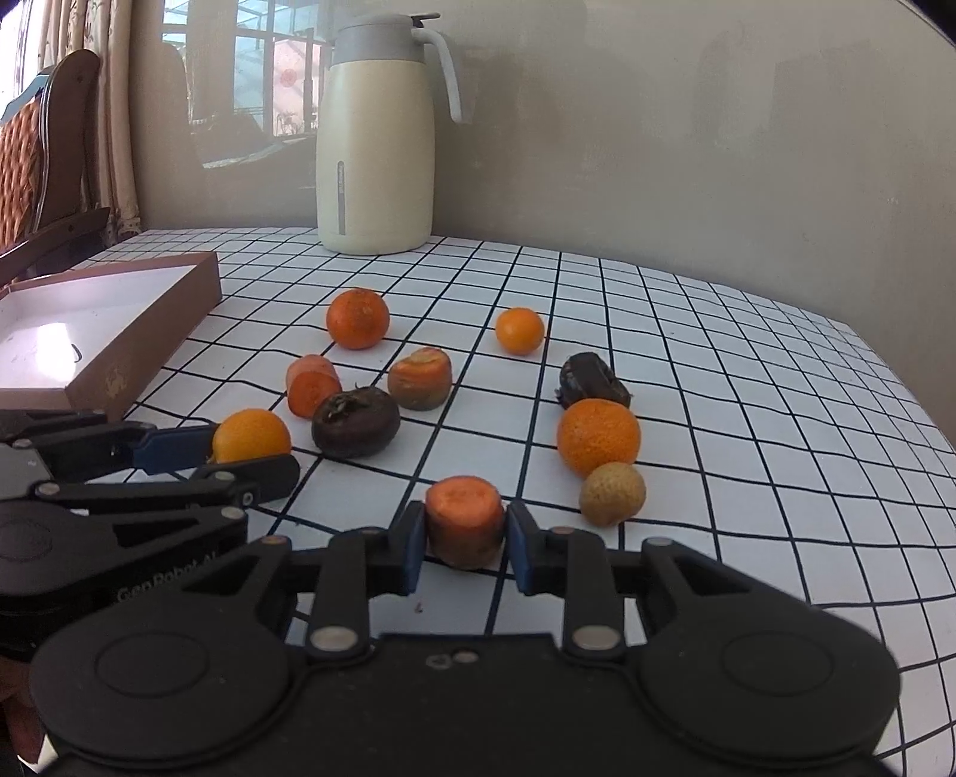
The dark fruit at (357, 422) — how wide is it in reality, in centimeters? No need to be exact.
roughly 4 cm

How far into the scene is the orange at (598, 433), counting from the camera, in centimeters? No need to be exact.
roughly 19 cm

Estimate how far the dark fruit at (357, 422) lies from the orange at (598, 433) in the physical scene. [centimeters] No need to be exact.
roughly 11 cm

